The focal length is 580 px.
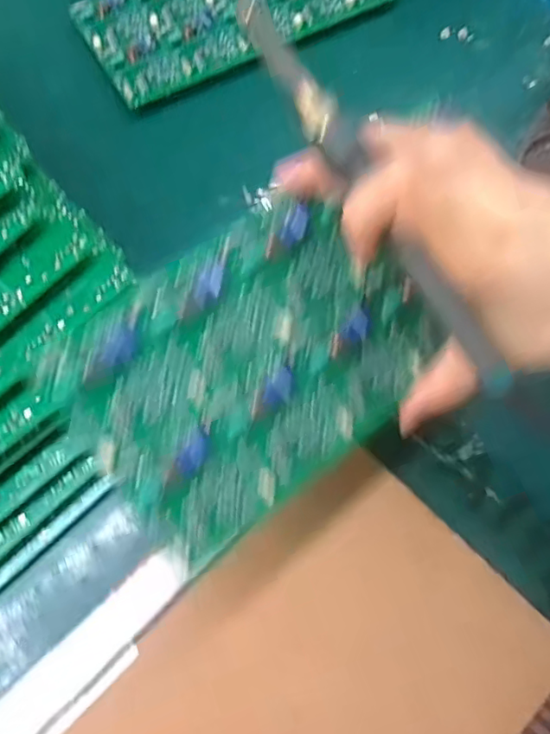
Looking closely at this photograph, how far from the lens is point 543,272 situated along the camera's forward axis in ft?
0.722

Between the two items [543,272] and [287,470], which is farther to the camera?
[287,470]

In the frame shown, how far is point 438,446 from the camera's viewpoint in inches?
13.38

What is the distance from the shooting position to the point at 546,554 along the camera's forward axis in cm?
32.0

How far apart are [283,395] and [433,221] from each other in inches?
3.49

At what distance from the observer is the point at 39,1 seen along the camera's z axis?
450 millimetres

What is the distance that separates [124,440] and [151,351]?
1.47 inches

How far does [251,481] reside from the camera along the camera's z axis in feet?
0.802

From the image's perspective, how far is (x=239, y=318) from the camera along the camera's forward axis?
0.248 meters

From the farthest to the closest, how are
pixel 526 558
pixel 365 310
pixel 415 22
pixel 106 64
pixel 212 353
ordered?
pixel 415 22, pixel 106 64, pixel 526 558, pixel 365 310, pixel 212 353

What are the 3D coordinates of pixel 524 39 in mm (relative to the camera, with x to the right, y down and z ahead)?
(184, -241, 457)

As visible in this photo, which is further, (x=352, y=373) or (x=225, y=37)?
(x=225, y=37)

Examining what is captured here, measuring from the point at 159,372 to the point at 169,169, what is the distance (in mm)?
214

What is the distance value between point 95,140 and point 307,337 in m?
0.250

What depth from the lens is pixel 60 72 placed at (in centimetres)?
42.8

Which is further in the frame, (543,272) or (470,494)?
(470,494)

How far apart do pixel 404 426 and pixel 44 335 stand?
18.3 centimetres

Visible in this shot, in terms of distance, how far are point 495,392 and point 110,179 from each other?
28.6 cm

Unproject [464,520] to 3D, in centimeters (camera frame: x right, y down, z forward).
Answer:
(10.7, 8.7, 32.6)

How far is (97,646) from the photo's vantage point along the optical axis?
27.9 centimetres

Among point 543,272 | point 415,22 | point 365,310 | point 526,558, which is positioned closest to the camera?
point 543,272

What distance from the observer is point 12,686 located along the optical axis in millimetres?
278

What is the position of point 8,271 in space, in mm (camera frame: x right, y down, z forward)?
(-132, -47, 287)
